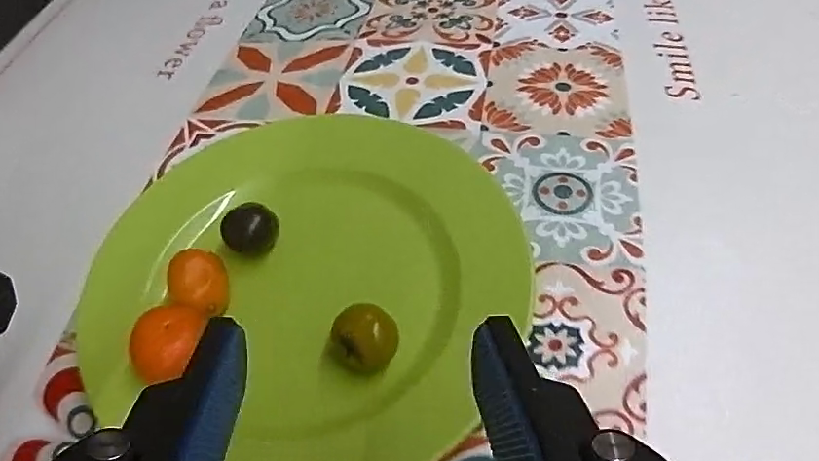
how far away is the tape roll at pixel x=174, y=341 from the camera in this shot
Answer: I don't see a tape roll.
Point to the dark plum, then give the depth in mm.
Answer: x=250, y=228, 293mm
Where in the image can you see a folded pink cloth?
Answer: There isn't a folded pink cloth in this view.
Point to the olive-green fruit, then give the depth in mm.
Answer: x=363, y=336, 236mm
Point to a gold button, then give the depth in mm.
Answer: I'd need a view that shows the gold button, and this one doesn't.
